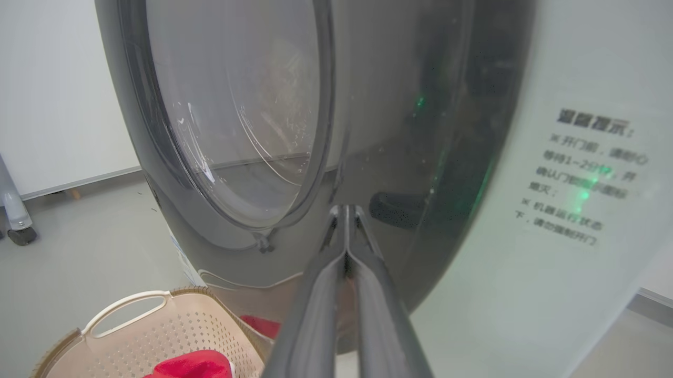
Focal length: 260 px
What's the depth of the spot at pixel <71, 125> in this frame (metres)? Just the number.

0.788

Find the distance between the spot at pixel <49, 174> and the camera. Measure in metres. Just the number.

0.777

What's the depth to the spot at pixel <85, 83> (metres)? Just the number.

0.789

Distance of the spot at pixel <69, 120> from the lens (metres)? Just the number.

0.782

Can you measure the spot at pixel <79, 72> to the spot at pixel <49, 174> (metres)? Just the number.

0.340

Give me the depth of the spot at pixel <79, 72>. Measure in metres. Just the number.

0.770

